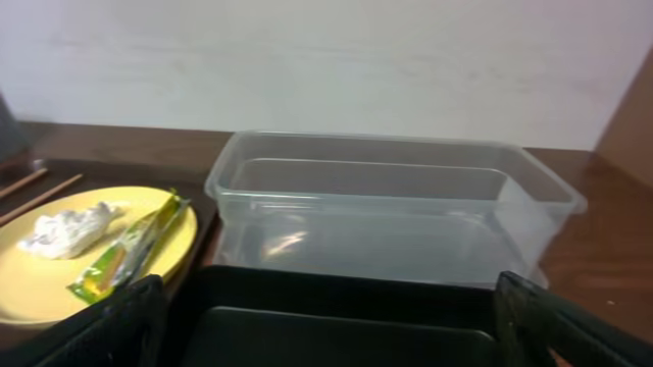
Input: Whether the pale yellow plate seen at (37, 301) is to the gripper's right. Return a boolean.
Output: False
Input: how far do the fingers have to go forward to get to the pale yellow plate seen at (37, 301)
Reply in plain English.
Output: About 131 mm, forward only.
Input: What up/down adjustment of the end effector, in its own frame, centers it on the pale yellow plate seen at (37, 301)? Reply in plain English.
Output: Shift 130 mm down.
